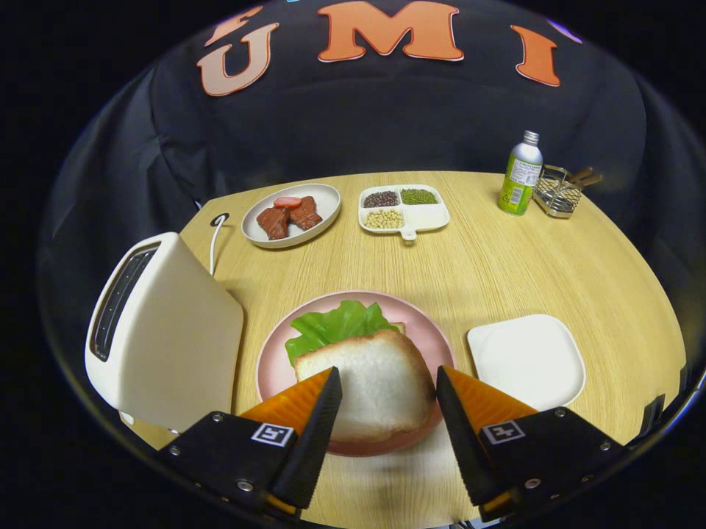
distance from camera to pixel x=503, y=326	23.9 cm
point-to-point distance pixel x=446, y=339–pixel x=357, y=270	18.0 cm
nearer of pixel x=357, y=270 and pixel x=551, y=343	pixel x=551, y=343
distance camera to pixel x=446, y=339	21.9 cm
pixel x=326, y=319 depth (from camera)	26.5 cm
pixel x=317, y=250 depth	40.2 cm
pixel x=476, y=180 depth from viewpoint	54.1 cm
